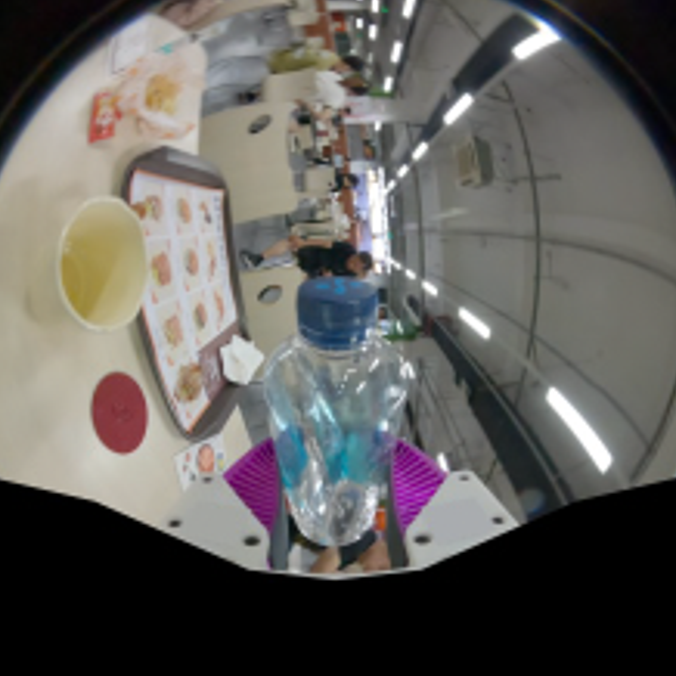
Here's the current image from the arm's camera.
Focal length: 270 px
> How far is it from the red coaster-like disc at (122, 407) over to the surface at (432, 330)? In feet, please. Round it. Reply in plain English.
The red coaster-like disc at (122, 407) and the surface at (432, 330) are 24 feet apart.
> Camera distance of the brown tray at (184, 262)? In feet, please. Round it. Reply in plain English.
The estimated depth of the brown tray at (184, 262) from the camera is 1 foot.
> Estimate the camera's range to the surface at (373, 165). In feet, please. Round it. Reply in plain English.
Along the camera's viewing axis, the surface at (373, 165) is 21 feet out.
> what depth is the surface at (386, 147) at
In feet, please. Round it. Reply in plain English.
The estimated depth of the surface at (386, 147) from the camera is 20 feet.
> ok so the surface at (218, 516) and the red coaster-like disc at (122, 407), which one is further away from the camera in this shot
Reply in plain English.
Between the surface at (218, 516) and the red coaster-like disc at (122, 407), the object deeper in the scene is the red coaster-like disc at (122, 407).
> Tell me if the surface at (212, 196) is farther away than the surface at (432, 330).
No
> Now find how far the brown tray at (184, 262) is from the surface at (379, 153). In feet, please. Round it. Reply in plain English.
The surface at (379, 153) and the brown tray at (184, 262) are 26 feet apart.
